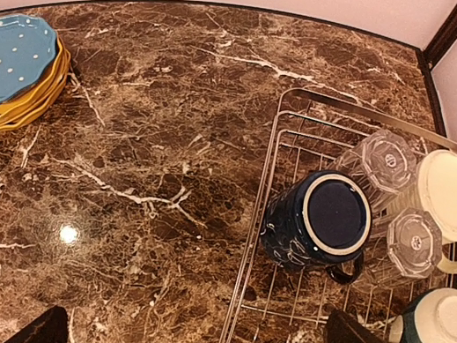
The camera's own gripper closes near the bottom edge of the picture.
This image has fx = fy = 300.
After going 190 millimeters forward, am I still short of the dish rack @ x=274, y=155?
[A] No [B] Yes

[B]

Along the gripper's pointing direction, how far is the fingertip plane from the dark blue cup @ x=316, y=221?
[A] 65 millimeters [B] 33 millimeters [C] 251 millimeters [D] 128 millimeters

[D]

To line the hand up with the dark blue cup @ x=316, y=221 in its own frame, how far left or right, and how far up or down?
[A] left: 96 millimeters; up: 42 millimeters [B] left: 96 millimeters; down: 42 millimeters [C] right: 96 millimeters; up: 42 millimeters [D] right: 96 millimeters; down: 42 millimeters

[D]

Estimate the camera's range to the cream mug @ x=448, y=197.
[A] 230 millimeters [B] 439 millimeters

[A]

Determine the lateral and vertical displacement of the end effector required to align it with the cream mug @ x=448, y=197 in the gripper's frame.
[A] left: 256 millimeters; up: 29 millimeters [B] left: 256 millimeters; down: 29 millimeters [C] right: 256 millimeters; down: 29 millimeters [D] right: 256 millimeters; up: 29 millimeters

[C]

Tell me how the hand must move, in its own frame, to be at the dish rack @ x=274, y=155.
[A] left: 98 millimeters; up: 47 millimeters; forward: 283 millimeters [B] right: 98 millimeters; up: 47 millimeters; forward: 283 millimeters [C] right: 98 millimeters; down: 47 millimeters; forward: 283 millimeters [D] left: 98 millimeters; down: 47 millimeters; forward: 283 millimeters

[C]

